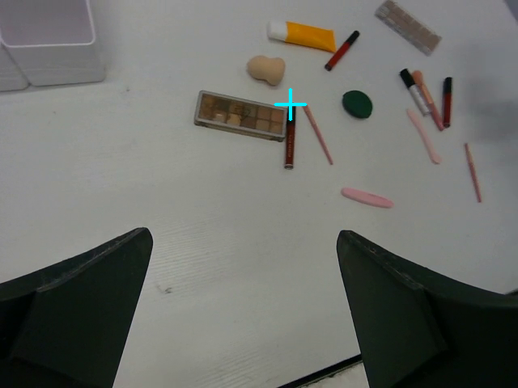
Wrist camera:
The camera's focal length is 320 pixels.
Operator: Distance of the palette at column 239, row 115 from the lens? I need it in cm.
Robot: 44.6 centimetres
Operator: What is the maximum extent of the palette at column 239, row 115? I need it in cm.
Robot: 12.7 centimetres
